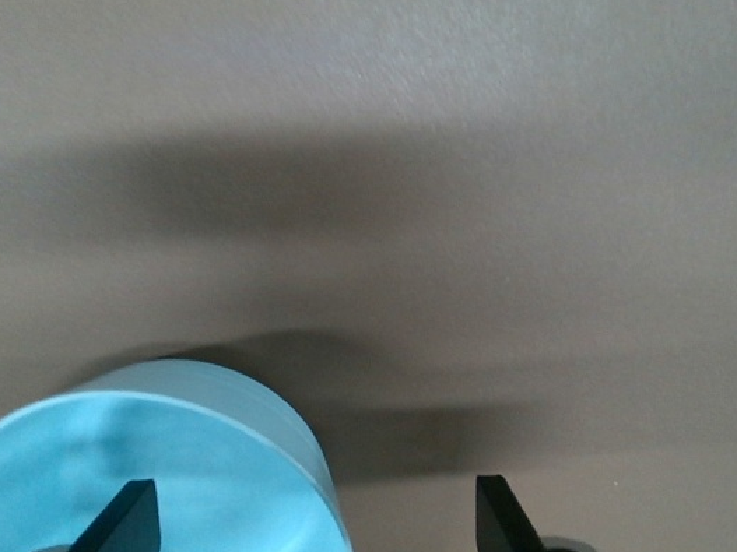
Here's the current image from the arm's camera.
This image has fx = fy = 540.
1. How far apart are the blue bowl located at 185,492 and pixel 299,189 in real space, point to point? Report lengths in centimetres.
12 cm
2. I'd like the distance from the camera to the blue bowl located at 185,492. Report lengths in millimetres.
197 mm
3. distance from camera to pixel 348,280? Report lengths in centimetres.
18 cm
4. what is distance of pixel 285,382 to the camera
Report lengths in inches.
7 in
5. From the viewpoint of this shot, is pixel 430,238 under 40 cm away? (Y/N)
Y
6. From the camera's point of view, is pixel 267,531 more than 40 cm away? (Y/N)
N
